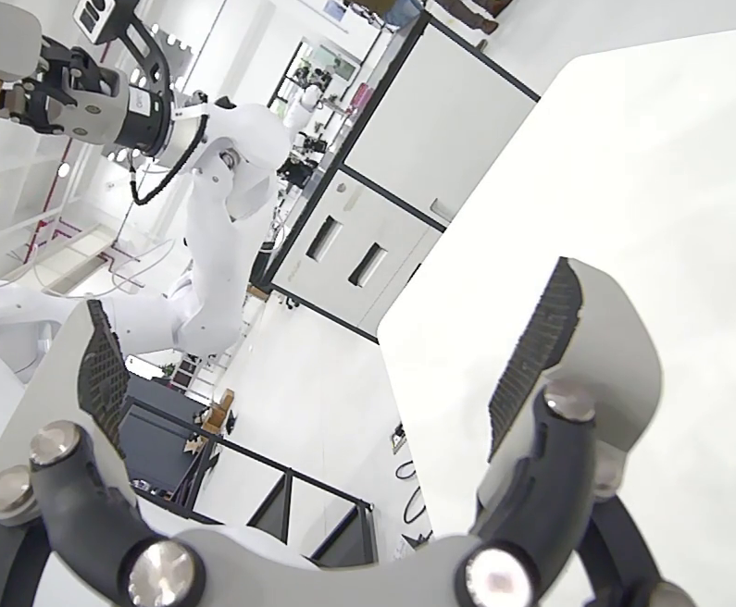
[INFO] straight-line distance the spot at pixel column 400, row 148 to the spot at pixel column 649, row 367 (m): 1.003
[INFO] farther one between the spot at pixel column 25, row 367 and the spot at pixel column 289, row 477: spot at pixel column 289, row 477
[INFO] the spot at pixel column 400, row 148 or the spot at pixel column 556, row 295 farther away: spot at pixel column 400, row 148
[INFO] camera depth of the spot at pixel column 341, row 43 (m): 5.256
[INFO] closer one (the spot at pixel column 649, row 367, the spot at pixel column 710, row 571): spot at pixel column 649, row 367
